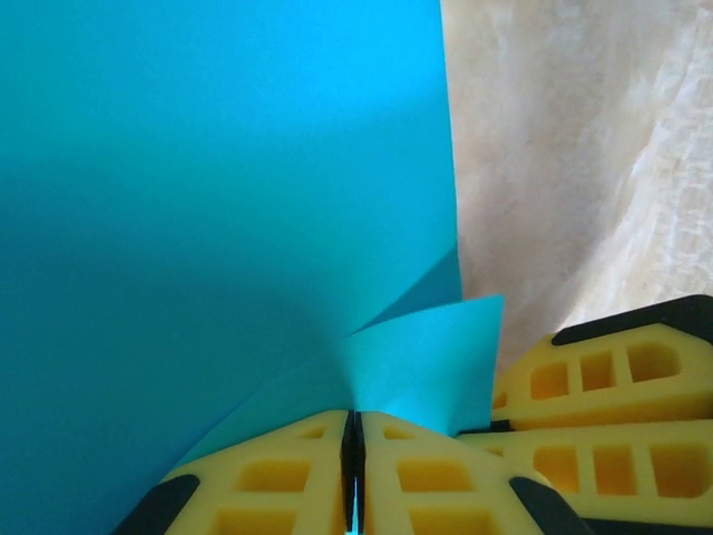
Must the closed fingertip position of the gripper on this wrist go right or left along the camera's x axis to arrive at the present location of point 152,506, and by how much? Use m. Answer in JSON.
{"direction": "left", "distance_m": 0.026}

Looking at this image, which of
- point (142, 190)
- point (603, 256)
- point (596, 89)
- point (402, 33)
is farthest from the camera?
point (603, 256)

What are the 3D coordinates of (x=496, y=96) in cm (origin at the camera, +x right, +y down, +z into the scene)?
(3.6, -4.3, 10.6)

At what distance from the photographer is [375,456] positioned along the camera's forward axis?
69mm

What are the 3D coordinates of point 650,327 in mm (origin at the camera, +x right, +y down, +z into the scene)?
(75, 14, 109)

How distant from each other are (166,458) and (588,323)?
0.11 m

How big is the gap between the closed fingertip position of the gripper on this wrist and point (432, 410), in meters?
0.03

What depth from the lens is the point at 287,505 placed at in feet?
0.19

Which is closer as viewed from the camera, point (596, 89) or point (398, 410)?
point (398, 410)

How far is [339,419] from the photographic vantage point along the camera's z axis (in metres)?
0.08

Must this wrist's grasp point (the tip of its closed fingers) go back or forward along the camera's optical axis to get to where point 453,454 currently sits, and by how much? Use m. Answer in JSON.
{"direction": "back", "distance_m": 0.024}

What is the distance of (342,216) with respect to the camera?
8.2 centimetres

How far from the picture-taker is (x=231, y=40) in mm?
64

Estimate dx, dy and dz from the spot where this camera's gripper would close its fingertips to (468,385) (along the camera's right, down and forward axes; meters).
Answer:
(0.031, -0.004, 0.024)

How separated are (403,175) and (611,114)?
106mm

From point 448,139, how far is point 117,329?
75 millimetres

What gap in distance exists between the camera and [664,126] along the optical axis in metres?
0.19

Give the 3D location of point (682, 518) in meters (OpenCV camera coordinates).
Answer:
(0.060, 0.044, 0.078)

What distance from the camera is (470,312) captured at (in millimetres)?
114

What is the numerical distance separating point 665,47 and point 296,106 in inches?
6.97

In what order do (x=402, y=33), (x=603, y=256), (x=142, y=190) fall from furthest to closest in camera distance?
(x=603, y=256)
(x=402, y=33)
(x=142, y=190)

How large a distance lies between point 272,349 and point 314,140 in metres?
0.04

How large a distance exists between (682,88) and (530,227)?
0.13m

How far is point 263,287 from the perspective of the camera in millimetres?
75

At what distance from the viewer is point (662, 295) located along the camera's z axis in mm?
242

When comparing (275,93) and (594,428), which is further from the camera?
(594,428)

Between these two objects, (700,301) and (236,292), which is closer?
(236,292)
